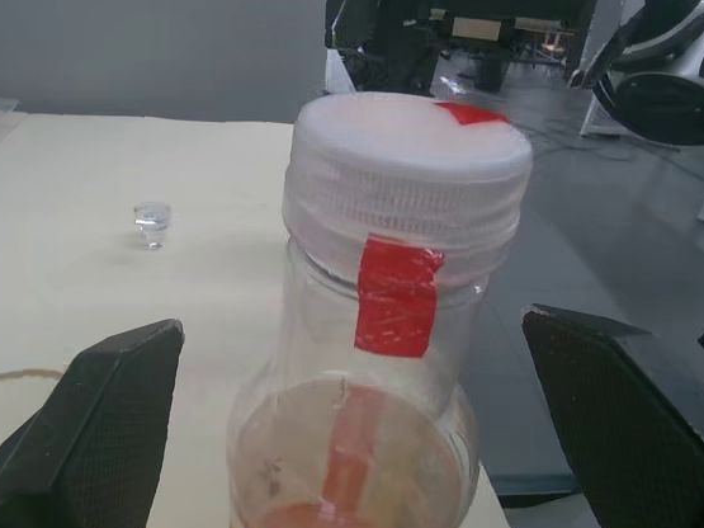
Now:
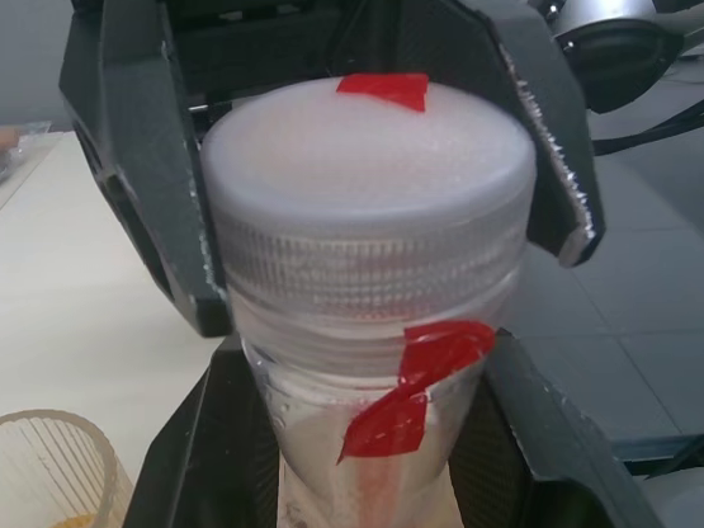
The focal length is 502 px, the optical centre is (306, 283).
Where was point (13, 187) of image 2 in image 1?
out of view
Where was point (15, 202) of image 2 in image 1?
out of view
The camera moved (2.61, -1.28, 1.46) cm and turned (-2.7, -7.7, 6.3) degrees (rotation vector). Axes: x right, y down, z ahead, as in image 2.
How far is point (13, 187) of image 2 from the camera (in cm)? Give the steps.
Match in image 1: out of view, so can't triangulate
Depth by eye ≈ 51.6 cm
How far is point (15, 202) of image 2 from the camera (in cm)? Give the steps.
Match in image 1: out of view, so can't triangulate
Depth by eye ≈ 48.7 cm
